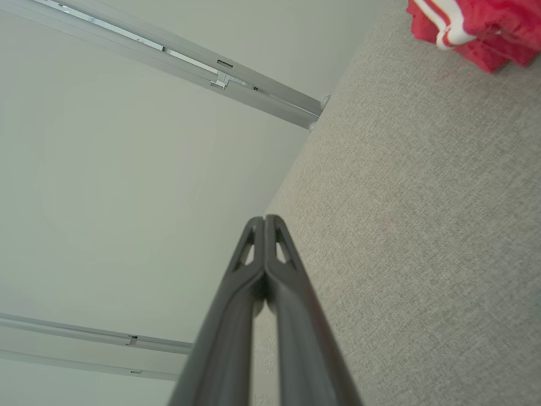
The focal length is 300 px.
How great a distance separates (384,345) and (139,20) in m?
0.628

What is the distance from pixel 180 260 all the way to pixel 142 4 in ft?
2.053

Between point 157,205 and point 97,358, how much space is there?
663 millimetres

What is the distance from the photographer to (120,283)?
2.835ft

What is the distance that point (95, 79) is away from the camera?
1.869 feet

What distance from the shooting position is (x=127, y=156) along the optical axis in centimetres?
66.3

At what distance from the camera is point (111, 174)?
0.678 meters

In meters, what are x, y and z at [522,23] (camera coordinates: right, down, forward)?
(0.108, -0.077, 0.129)

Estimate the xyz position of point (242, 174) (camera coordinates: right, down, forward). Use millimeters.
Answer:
(-70, -71, 749)

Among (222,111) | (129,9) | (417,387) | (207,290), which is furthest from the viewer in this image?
(207,290)

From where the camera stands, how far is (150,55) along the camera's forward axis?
56.1 cm

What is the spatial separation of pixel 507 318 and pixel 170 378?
1.143 meters

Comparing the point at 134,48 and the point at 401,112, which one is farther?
the point at 134,48

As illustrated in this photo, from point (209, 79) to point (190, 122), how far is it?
0.100 m

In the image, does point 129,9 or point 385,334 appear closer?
point 385,334

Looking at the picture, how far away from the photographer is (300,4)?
1.882 ft

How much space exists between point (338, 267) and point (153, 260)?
0.710 m

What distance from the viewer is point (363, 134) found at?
27.9 cm

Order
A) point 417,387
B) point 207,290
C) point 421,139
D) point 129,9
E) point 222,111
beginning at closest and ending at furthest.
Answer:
point 417,387 → point 421,139 → point 129,9 → point 222,111 → point 207,290

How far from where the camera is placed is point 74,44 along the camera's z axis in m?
0.531

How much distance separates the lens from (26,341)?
0.913 meters

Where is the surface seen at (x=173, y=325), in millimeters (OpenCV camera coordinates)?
(-335, 421, 1020)

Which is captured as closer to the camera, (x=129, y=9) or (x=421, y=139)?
(x=421, y=139)
